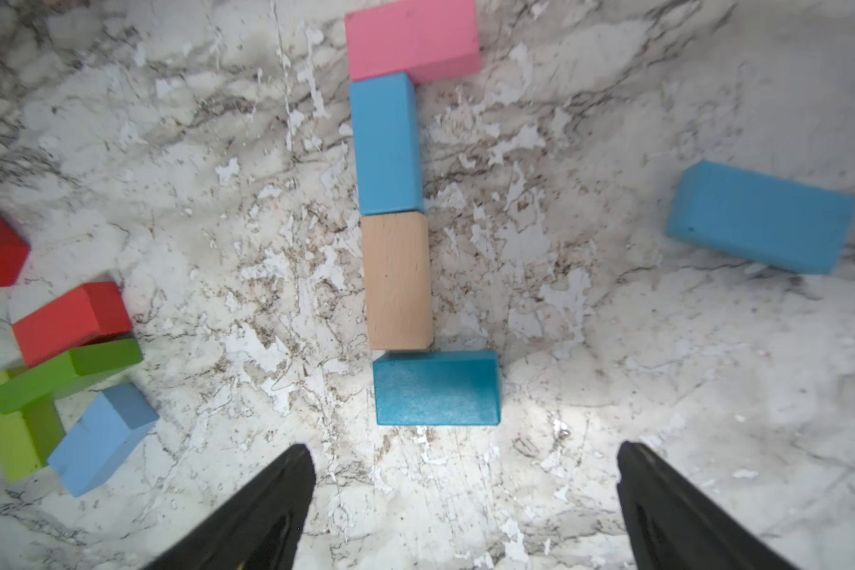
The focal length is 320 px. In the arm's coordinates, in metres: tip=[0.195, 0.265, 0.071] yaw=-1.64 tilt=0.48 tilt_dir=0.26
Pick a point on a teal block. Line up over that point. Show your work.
Teal block: at (436, 387)
Where the gripper would land: (478, 402)
Gap right in the image ≈ -0.019 m
Gap up in the image ≈ 0.005 m
Image right, in the arm's axes = (cos(yaw), sin(yaw)) = (cos(-1.64), sin(-1.64)) = (-0.069, -0.998)
Image up, in the arm's axes = (-sin(yaw), cos(yaw)) = (0.998, -0.069)
Move = gap right × image right + gap up × image up = -0.019 × (-0.069, -0.998) + 0.005 × (0.998, -0.069) = (0.006, 0.019) m
New position = tip + move = (0.195, 0.265) + (0.006, 0.019) = (0.201, 0.284) m
Distance to move = √(0.006² + 0.019²) = 0.01992 m
Lined up before moving (within 0.02 m)? 0.01992 < 0.02, so yes
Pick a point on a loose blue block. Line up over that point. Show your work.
Loose blue block: at (763, 217)
Where the gripper would land: (478, 402)
Gap right in the image ≈ 0.113 m
Gap up in the image ≈ 0.075 m
Image right, in the arm's axes = (cos(yaw), sin(yaw)) = (cos(-1.64), sin(-1.64)) = (-0.069, -0.998)
Image up, in the arm's axes = (-sin(yaw), cos(yaw)) = (0.998, -0.069)
Move = gap right × image right + gap up × image up = 0.113 × (-0.069, -0.998) + 0.075 × (0.998, -0.069) = (0.067, -0.118) m
New position = tip + move = (0.195, 0.265) + (0.067, -0.118) = (0.262, 0.147) m
Distance to move = √(0.067² + (-0.118)²) = 0.136 m
Lined up before moving (within 0.02 m)? 0.136 ≥ 0.02, so no
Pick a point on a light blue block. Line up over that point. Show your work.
Light blue block: at (387, 145)
Where the gripper would land: (478, 402)
Gap right in the image ≈ -0.042 m
Gap up in the image ≈ 0.109 m
Image right, in the arm's axes = (cos(yaw), sin(yaw)) = (cos(-1.64), sin(-1.64)) = (-0.069, -0.998)
Image up, in the arm's axes = (-sin(yaw), cos(yaw)) = (0.998, -0.069)
Move = gap right × image right + gap up × image up = -0.042 × (-0.069, -0.998) + 0.109 × (0.998, -0.069) = (0.112, 0.034) m
New position = tip + move = (0.195, 0.265) + (0.112, 0.034) = (0.307, 0.299) m
Distance to move = √(0.112² + 0.034²) = 0.117 m
Lined up before moving (within 0.02 m)? 0.117 ≥ 0.02, so no
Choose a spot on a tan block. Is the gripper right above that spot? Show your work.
Tan block: at (398, 280)
Where the gripper would land: (478, 402)
Gap right in the image ≈ -0.037 m
Gap up in the image ≈ 0.051 m
Image right, in the arm's axes = (cos(yaw), sin(yaw)) = (cos(-1.64), sin(-1.64)) = (-0.069, -0.998)
Image up, in the arm's axes = (-sin(yaw), cos(yaw)) = (0.998, -0.069)
Move = gap right × image right + gap up × image up = -0.037 × (-0.069, -0.998) + 0.051 × (0.998, -0.069) = (0.053, 0.033) m
New position = tip + move = (0.195, 0.265) + (0.053, 0.033) = (0.248, 0.298) m
Distance to move = √(0.053² + 0.033²) = 0.062 m
Lined up (within 0.02 m)? 0.062 ≥ 0.02, so no
